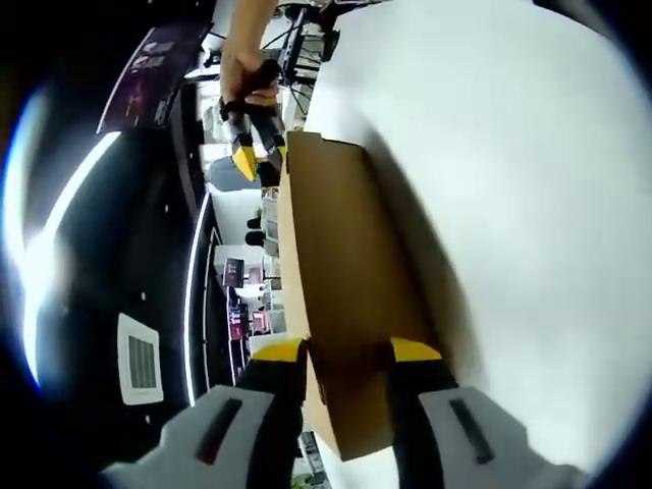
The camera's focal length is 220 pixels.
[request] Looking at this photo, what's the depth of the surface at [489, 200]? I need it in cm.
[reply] Its depth is about 10.1cm.
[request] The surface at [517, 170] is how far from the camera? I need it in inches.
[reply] Maybe 3.2in.
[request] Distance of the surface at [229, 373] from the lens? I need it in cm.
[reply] 478.5cm or so.
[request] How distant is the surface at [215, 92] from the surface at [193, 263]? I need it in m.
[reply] It's about 3.928m.
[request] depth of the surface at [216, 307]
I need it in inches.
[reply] Approximately 206.7in.
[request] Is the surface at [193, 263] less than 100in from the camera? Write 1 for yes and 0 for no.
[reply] 0
